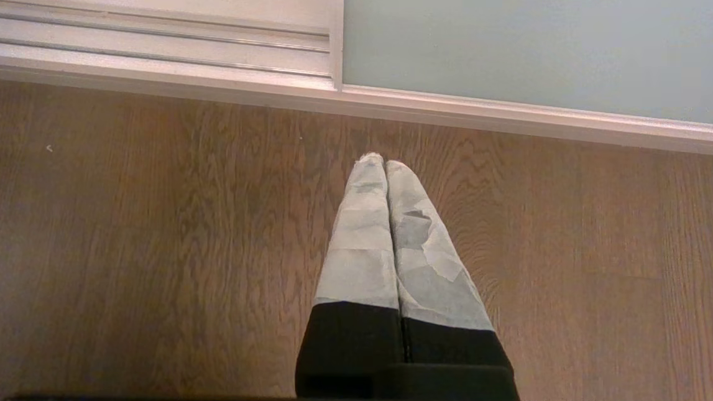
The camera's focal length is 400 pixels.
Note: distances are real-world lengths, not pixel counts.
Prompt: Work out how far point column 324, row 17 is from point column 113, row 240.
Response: Roughly 49.0 centimetres in a straight line.

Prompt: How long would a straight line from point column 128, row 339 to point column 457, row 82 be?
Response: My estimate is 62.3 centimetres.

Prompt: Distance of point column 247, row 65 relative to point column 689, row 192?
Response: Somewhere around 80.0 centimetres.

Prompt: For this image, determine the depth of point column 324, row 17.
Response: The depth is 61.8 centimetres.

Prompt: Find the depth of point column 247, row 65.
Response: 61.2 centimetres from the camera.

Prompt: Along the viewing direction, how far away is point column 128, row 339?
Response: Estimated at 60.4 centimetres.

